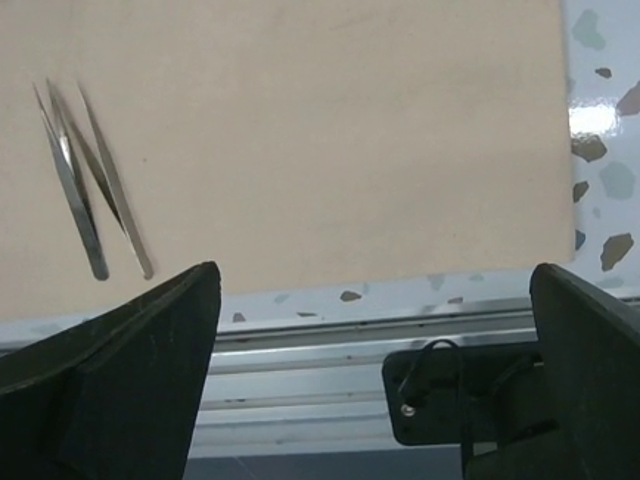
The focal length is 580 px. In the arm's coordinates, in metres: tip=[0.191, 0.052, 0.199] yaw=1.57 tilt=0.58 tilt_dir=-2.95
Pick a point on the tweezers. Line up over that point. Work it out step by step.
Tweezers: pixel (62, 131)
Going straight down, the gripper lands at: (419, 138)
Gap right in the image ≈ -0.217 m
Gap up in the image ≈ 0.000 m
Image right, in the arm's axes = (cos(yaw), sin(yaw)) = (cos(1.57), sin(1.57)) = (0.001, 1.000)
Image up, in the arm's axes = (-sin(yaw), cos(yaw)) = (-1.000, 0.001)
Move = gap right × image right + gap up × image up = -0.217 × (0.001, 1.000) + 0.000 × (-1.000, 0.001) = (0.000, -0.217) m
New position = tip + move = (0.191, 0.052) + (0.000, -0.217) = (0.191, -0.165) m
Length of the move = √(0.000² + (-0.217)²) = 0.217 m
Lined up before moving (within 0.02 m)? 0.217 ≥ 0.02, so no
